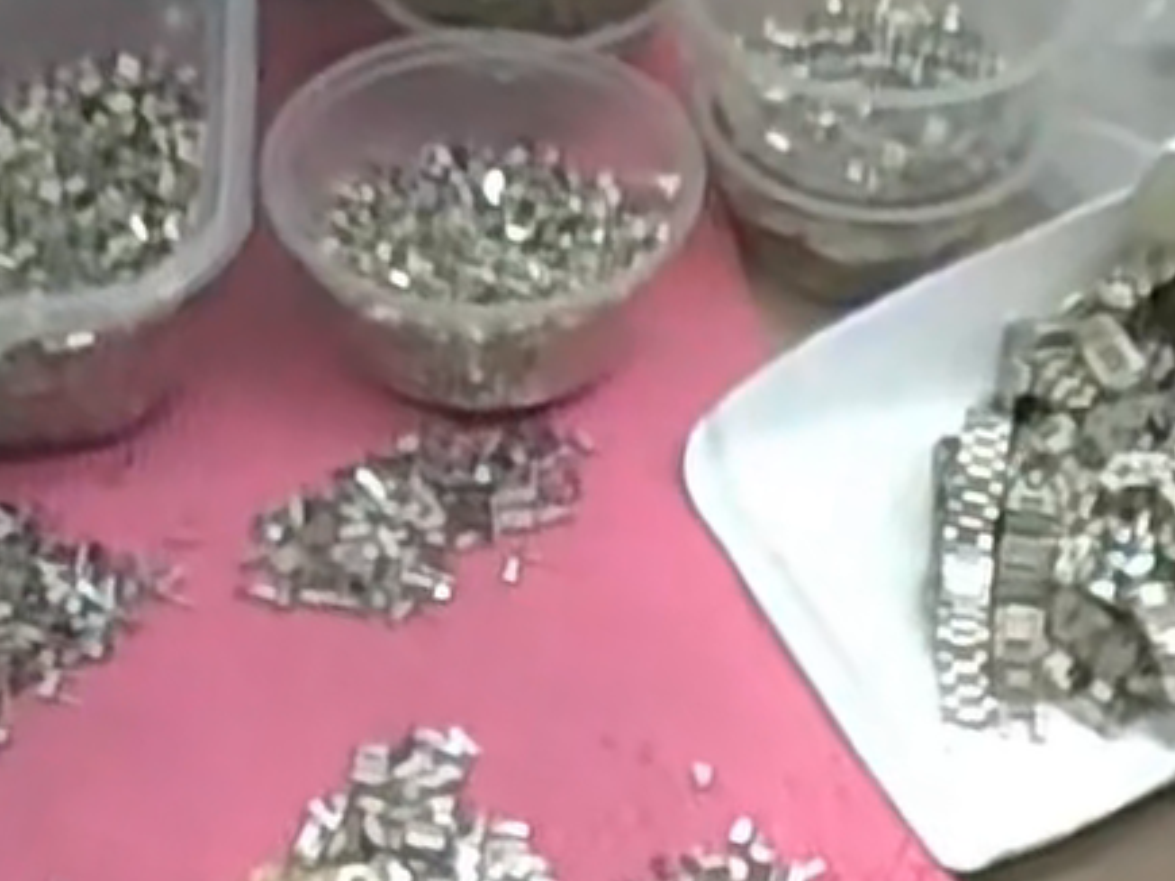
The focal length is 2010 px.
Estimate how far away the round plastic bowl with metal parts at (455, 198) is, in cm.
57.0
